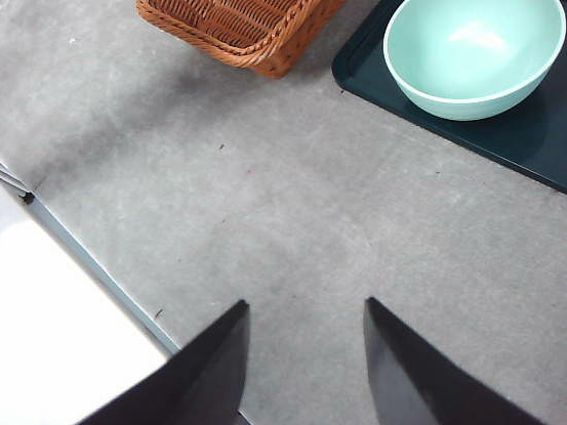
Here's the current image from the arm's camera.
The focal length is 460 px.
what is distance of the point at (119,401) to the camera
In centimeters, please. 7.8cm
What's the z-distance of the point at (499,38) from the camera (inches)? 14.3in
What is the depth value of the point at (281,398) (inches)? 12.7in
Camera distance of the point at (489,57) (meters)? 0.368m
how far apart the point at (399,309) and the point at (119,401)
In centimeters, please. 26.5cm
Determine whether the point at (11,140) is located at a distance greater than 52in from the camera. No
